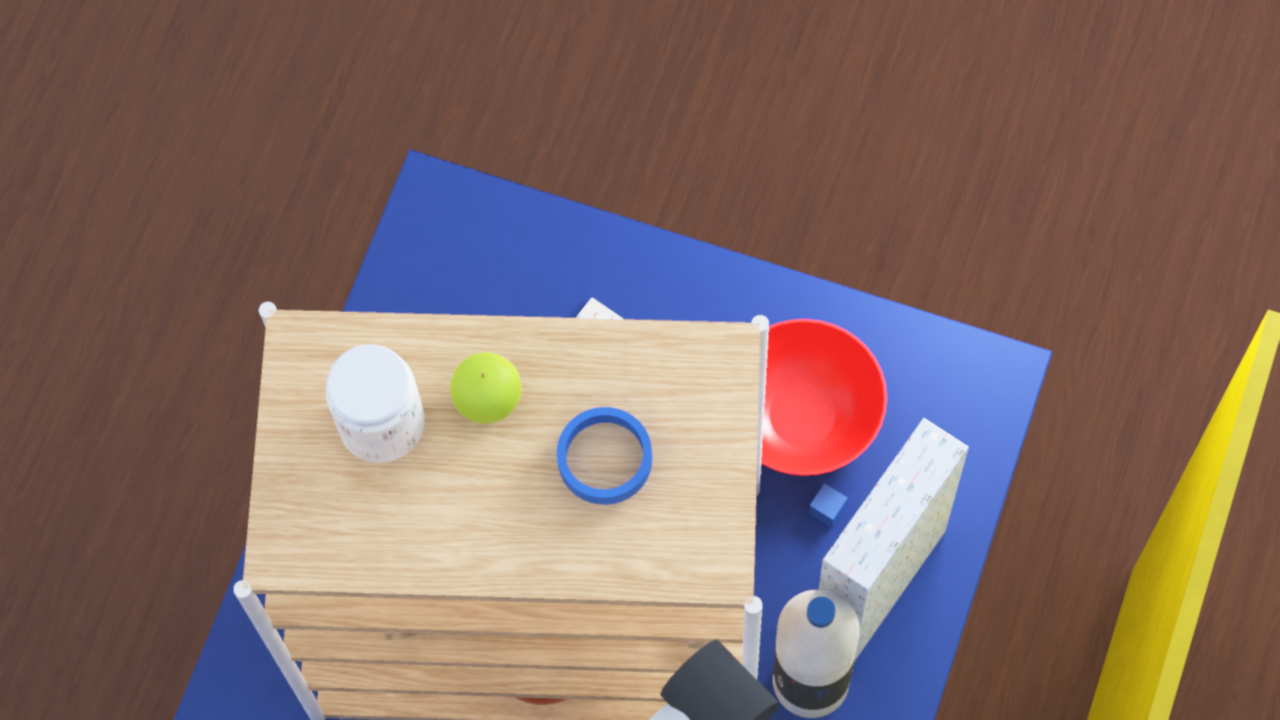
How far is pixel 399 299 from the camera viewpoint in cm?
338.3

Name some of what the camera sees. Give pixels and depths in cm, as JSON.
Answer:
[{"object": "jar", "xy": [375, 403], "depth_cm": 262.4}, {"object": "bowl", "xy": [818, 398], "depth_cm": 332.3}]

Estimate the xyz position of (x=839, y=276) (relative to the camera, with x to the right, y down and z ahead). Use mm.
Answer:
(301, -126, 4201)

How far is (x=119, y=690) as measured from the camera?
4007 millimetres

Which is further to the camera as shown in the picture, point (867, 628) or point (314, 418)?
point (867, 628)

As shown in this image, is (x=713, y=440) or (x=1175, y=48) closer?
(x=713, y=440)

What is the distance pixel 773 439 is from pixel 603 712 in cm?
38.7

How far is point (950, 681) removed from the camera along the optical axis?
3.983 m

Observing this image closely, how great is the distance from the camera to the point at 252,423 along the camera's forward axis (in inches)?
163.09

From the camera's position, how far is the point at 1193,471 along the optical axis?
11.198 feet

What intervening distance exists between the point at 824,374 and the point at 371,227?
1.136m

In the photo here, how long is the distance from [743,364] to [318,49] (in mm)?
1778

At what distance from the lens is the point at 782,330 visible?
3296mm

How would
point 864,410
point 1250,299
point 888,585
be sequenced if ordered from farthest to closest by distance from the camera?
point 1250,299 > point 864,410 > point 888,585

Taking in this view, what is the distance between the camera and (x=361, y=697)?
10.491 ft

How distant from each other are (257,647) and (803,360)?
0.727 m

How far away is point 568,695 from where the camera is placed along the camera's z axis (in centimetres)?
305.6

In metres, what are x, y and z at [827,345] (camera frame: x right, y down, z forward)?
(0.223, -0.017, 3.310)
